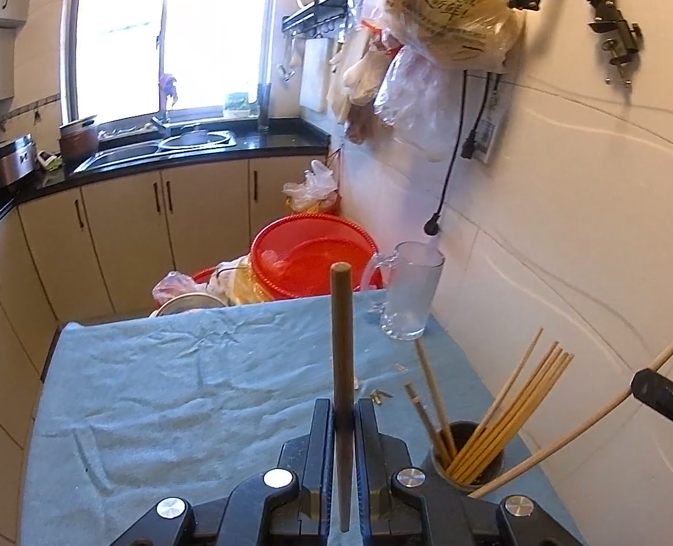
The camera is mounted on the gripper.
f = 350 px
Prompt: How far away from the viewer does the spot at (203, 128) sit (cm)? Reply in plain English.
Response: Close to 166.1 cm.

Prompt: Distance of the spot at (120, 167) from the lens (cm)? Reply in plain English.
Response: Around 117.3 cm.

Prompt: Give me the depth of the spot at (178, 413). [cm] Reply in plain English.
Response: Estimated at 40.5 cm.

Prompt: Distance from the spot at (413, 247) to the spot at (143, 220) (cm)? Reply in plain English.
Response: ~123.3 cm

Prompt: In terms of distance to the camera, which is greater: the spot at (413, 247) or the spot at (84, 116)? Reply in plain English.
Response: The spot at (84, 116) lies farther out.

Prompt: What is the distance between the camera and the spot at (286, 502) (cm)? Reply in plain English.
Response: Maybe 6.6 cm.

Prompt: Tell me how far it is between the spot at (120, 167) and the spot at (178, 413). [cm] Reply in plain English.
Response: Straight line: 119.6 cm.

